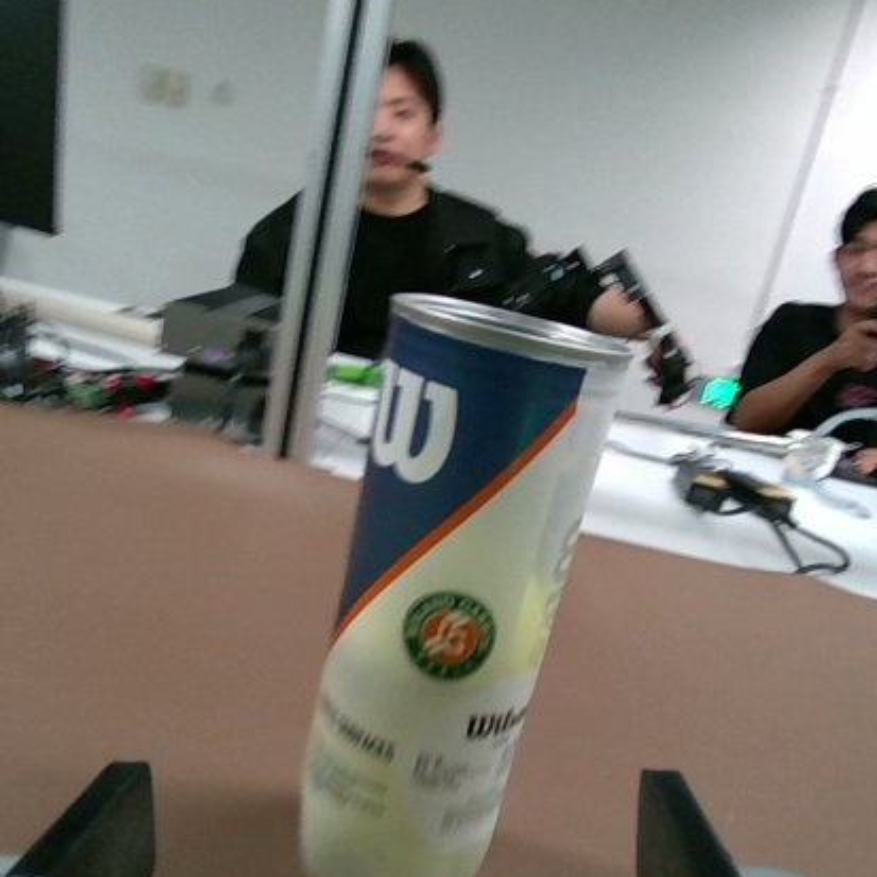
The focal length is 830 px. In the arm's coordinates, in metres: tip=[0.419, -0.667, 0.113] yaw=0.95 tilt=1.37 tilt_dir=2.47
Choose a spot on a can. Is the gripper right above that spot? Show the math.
Can: pixel (495, 408)
Spot straight below the gripper: below the picture
Error right in the picture ~ 0.009 m
Error up in the picture ~ 0.082 m
Picture right, in the arm's axes = (cos(yaw), sin(yaw)) = (cos(0.95), sin(0.95)) = (0.582, 0.813)
Picture up, in the arm's axes = (-sin(yaw), cos(yaw)) = (-0.813, 0.582)
Move = error right * picture right + error up * picture up = 0.009 * (0.582, 0.813) + 0.082 * (-0.813, 0.582) = (-0.061, 0.055) m
New position = tip + move = (0.419, -0.667) + (-0.061, 0.055) = (0.358, -0.612) m
Distance to move = sqrt((-0.061)**2 + 0.055**2) = 0.082 m
Lined up (within 0.02 m)? 0.082 >= 0.02, so no
